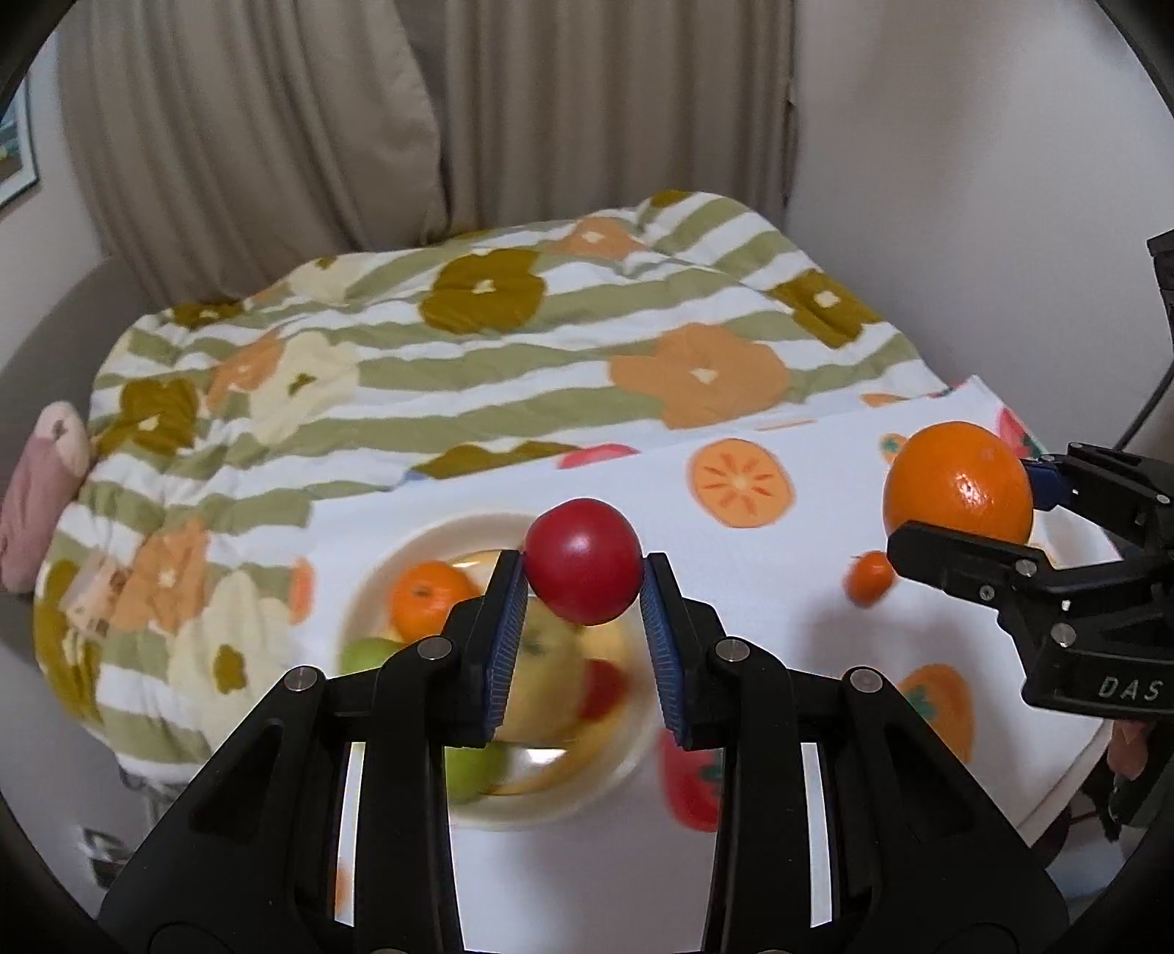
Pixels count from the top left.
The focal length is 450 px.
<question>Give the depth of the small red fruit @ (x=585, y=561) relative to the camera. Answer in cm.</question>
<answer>about 10.7 cm</answer>
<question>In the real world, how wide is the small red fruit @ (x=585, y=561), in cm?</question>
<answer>about 3.0 cm</answer>
